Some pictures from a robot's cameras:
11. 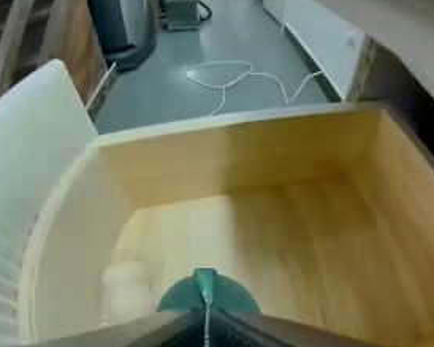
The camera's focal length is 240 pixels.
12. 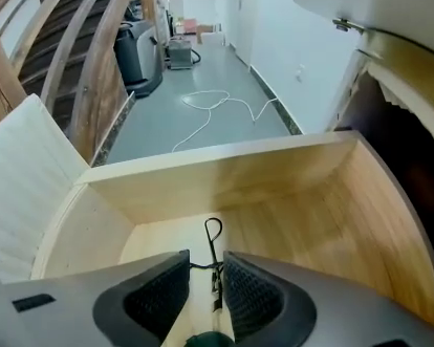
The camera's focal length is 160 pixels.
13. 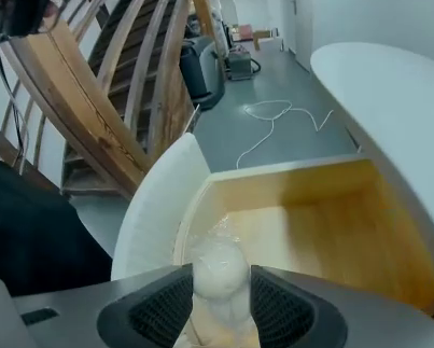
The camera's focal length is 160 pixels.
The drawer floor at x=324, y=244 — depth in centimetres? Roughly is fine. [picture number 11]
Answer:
24 centimetres.
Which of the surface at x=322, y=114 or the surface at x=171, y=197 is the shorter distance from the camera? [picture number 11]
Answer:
The surface at x=322, y=114.
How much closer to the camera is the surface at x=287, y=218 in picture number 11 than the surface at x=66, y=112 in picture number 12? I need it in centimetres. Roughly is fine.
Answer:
43 centimetres.
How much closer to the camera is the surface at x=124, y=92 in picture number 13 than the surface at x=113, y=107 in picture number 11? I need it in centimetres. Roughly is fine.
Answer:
20 centimetres.
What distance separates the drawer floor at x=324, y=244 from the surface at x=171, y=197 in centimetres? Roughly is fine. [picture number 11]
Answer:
18 centimetres.
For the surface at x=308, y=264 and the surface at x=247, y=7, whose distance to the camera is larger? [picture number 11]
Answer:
The surface at x=247, y=7.
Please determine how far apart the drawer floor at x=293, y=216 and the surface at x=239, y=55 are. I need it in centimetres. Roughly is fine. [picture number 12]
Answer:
307 centimetres.
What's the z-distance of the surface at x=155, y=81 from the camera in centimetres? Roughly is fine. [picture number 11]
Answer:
155 centimetres.
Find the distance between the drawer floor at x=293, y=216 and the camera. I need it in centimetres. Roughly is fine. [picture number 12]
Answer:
21 centimetres.
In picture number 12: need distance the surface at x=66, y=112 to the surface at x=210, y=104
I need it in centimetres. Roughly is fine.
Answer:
114 centimetres.
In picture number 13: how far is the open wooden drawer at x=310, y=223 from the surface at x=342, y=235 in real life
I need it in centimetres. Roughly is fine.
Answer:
6 centimetres.
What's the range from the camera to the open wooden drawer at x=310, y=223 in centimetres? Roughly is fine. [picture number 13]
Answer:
26 centimetres.
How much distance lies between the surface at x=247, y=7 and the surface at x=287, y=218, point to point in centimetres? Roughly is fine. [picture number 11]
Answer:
333 centimetres.
